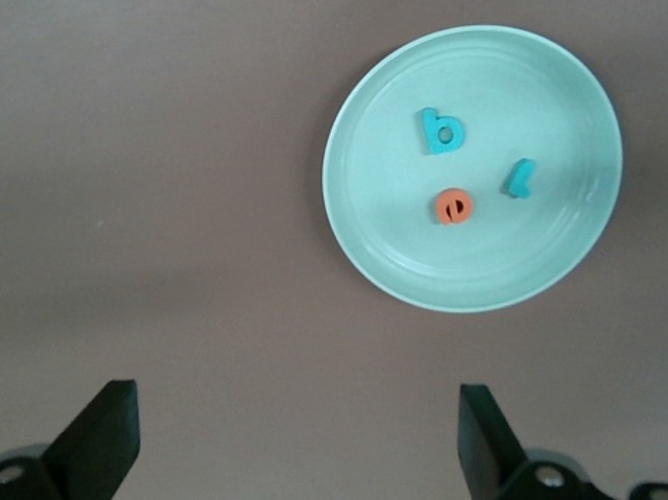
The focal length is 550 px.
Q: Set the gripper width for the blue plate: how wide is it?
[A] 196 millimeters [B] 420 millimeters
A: A
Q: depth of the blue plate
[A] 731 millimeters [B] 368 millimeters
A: B
